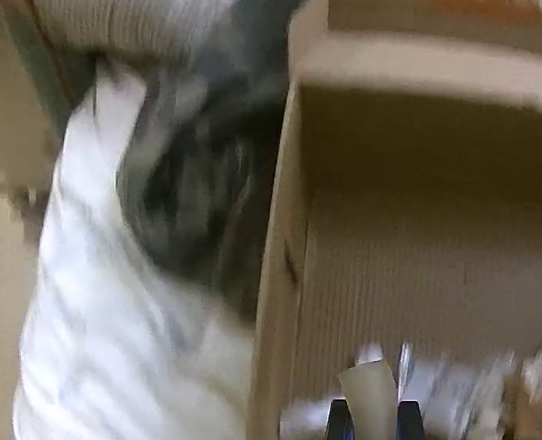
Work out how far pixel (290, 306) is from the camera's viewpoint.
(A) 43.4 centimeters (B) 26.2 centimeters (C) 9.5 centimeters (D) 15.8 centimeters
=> (B)
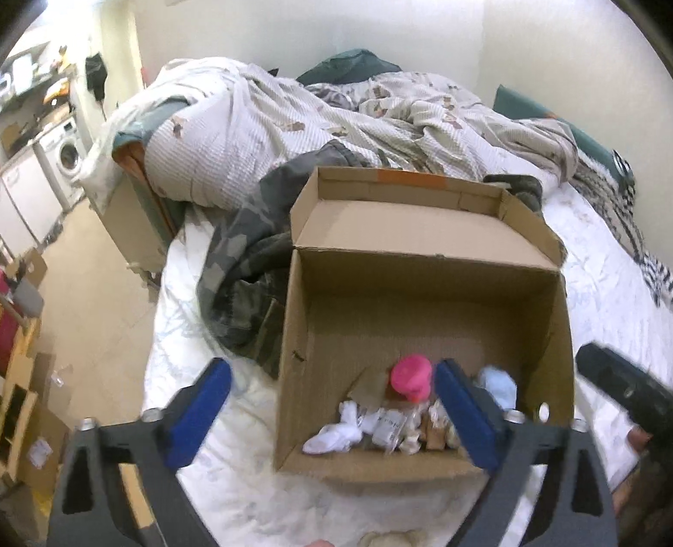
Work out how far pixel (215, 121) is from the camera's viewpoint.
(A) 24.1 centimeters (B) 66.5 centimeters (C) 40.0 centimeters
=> (C)
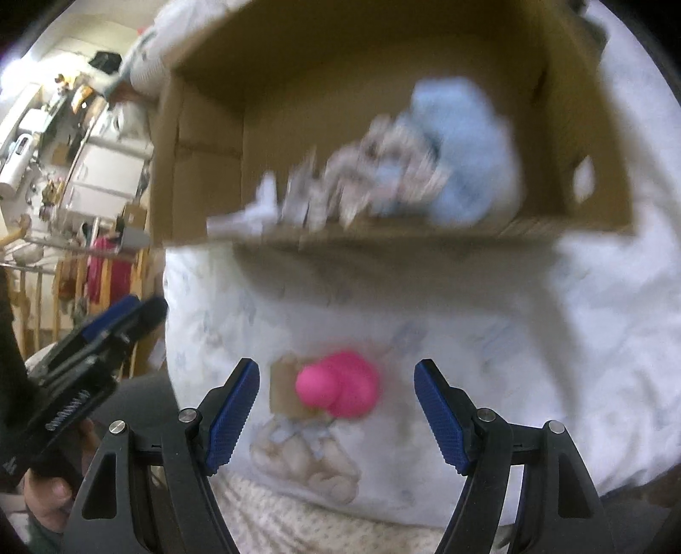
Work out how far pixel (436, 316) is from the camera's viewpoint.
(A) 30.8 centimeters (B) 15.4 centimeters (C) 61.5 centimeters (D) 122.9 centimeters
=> (B)
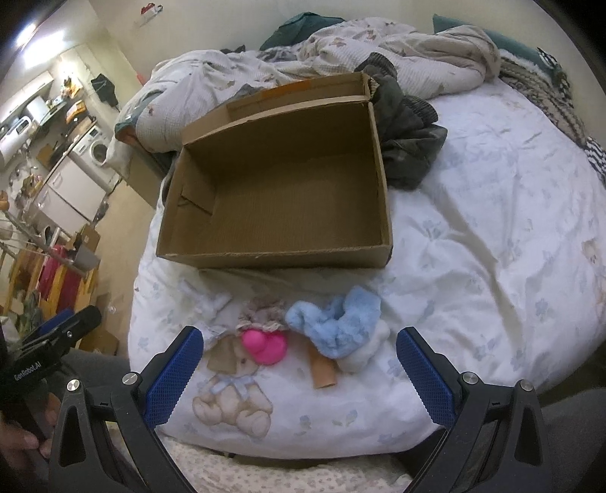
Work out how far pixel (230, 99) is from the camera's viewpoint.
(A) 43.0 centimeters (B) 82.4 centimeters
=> (A)
